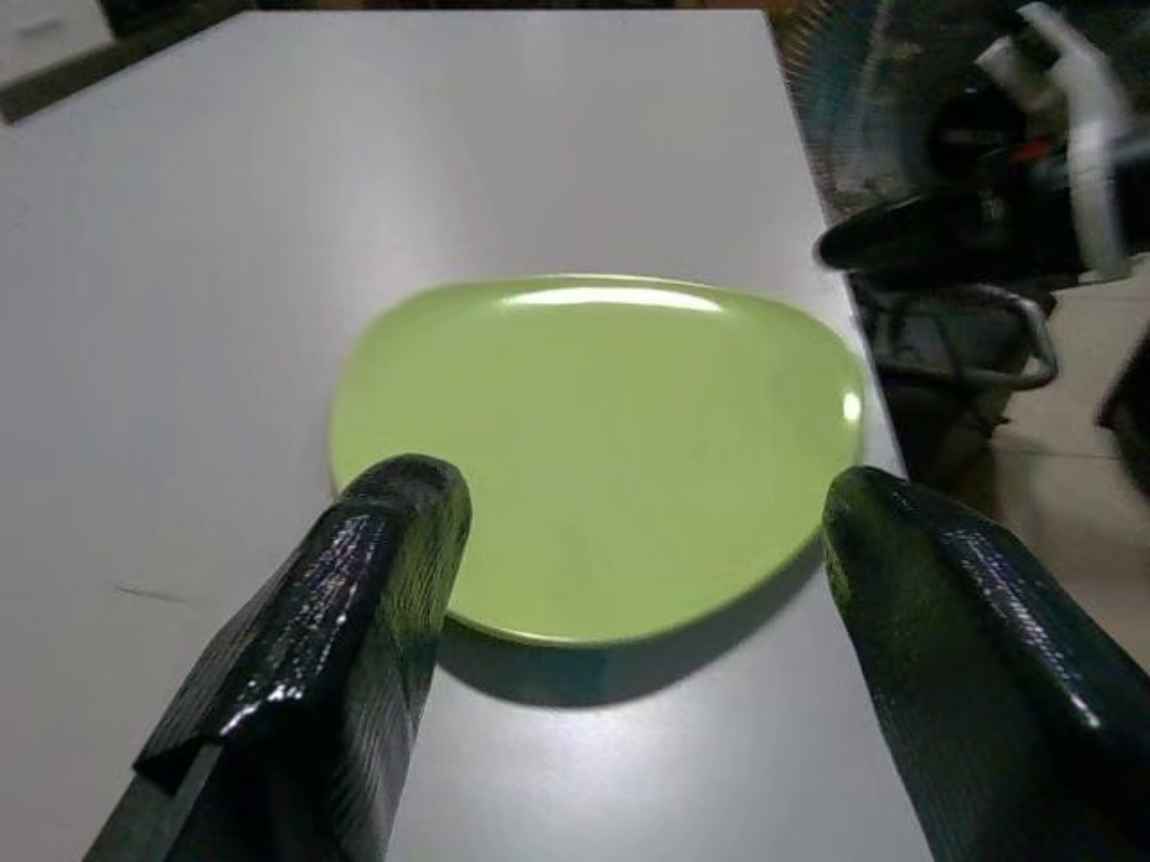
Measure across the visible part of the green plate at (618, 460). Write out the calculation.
Physical span ≈ 20.0 cm
Endpoints: (333, 460), (852, 460)
Span in the image = 852 - 333 = 519 px
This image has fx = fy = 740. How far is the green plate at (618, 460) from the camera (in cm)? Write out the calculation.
Depth = focal length × physical span / span in the image = 740 × 20.0 / 519 = 28.5 cm
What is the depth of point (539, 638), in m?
0.219
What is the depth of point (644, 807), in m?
0.194
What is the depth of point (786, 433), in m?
0.301
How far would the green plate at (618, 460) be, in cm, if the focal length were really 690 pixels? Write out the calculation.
Depth = focal length × physical span / span in the image = 690 × 20.0 / 519 = 26.6 cm
